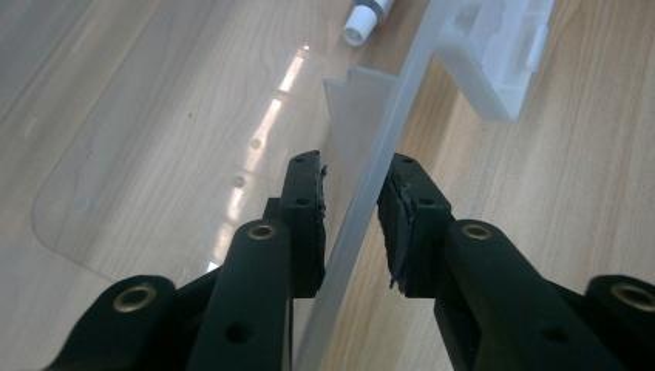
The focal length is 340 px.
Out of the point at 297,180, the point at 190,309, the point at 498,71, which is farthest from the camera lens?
the point at 498,71

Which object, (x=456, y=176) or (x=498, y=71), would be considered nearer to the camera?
(x=498, y=71)

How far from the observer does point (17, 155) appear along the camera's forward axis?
19.4 centimetres

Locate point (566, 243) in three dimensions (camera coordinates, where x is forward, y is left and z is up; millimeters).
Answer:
(156, -112, -27)

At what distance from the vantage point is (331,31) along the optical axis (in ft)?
0.660

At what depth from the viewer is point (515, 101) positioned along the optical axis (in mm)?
122

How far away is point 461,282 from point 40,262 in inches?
8.30

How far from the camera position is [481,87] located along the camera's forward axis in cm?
10.6

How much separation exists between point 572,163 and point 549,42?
72 mm

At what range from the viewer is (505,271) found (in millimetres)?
60

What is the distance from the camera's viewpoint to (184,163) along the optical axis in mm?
184

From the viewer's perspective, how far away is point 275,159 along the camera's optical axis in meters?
0.181

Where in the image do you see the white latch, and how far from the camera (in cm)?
[507,59], 12.5 cm

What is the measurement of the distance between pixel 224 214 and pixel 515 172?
0.490 feet

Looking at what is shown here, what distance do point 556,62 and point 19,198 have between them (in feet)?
1.009

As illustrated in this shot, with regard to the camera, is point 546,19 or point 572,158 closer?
point 546,19

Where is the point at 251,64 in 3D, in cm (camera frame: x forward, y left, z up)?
(19.9, 4.6, 7.2)

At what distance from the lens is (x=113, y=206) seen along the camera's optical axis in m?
0.180
